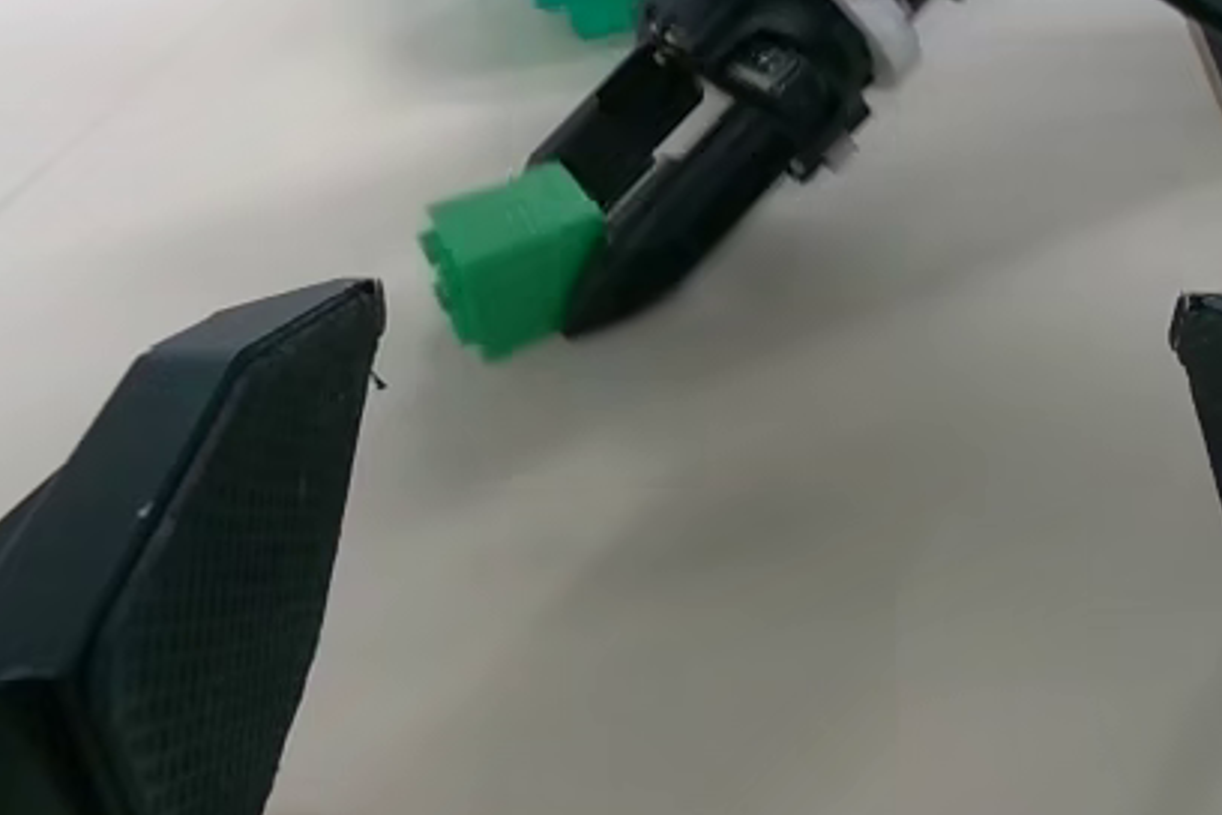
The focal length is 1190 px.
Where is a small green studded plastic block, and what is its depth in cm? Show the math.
Position in the image: (507, 247)
Opposite edges: (439, 292), (603, 232)
Size in the image = √((603 - 439)² + (292 - 232)²) = 175 px
True size ≈ 4.3 cm
Distance from the camera = focal length × true size / size in the image = 1190 × 4.3 / 175 = 29.2 cm
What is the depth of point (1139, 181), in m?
0.35
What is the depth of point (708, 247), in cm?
29.9
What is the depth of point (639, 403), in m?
0.28
